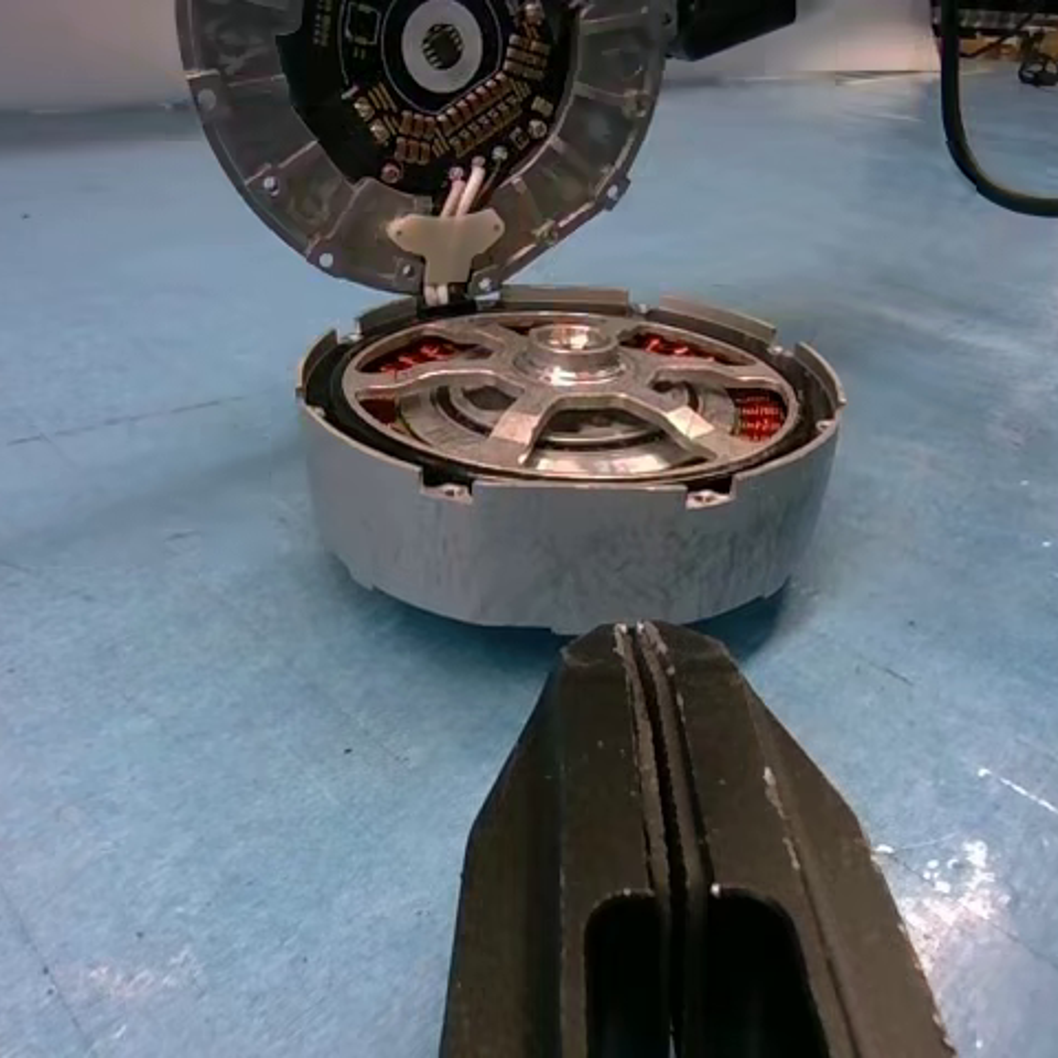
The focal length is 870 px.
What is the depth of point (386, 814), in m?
0.111
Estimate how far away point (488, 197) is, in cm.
18.3
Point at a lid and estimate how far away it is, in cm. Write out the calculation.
Pixel: (349, 111)
Edge pixels: (212, 147), (638, 147)
Apparent span = 638 - 212 = 426 px
True span: about 8.8 cm
Depth = focal length * true span / apparent span = 870 * 8.8 / 426 = 18.0 cm
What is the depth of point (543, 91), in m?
0.180
